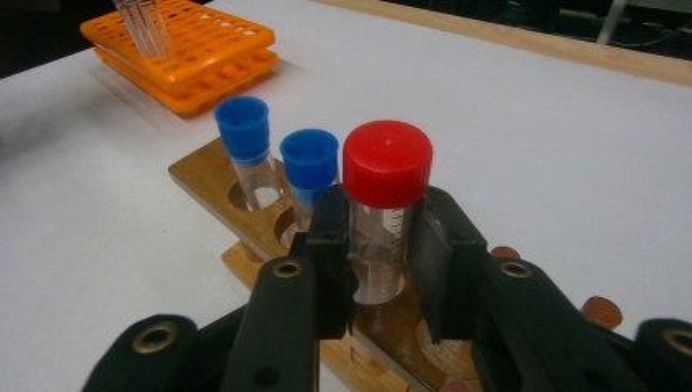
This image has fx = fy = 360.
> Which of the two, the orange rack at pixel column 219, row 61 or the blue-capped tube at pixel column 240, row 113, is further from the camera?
I'd go with the orange rack.
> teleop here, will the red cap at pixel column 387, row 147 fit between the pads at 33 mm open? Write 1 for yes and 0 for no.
1
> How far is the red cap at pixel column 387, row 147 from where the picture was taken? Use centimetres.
Roughly 7 cm.
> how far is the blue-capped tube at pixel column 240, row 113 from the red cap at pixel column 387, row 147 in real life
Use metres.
My estimate is 0.06 m.
